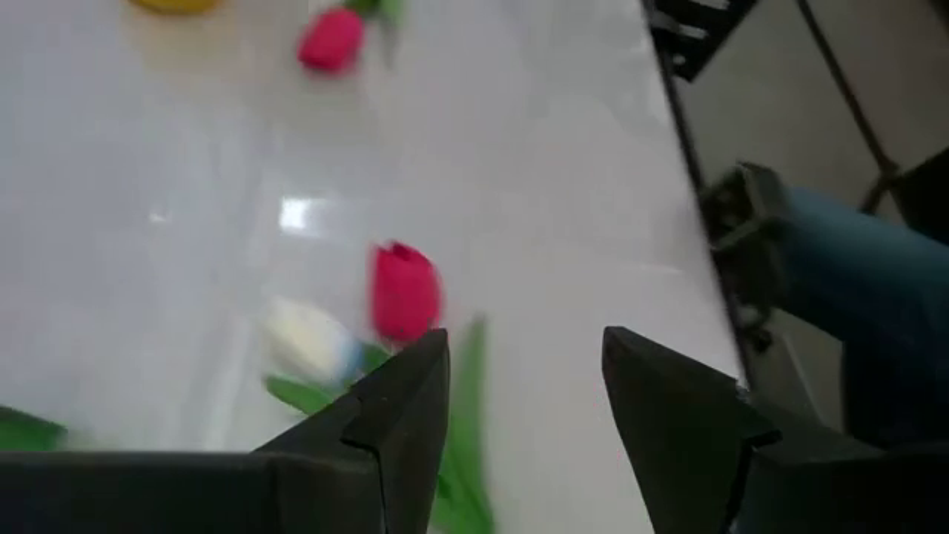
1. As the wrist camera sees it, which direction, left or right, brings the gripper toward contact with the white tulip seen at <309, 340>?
left
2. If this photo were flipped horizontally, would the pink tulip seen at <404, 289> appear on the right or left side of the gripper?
right
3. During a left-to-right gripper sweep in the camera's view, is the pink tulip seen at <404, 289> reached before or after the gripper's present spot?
before
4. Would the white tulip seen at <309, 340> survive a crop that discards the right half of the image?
yes
